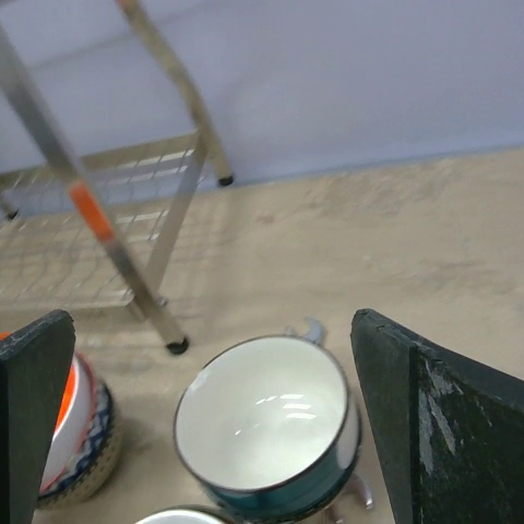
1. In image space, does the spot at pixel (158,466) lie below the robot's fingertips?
Yes.
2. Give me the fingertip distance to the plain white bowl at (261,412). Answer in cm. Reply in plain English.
Measured at the fingertips, my distance to the plain white bowl at (261,412) is 15.9 centimeters.
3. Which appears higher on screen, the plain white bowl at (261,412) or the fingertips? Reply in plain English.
The fingertips are higher in the picture.
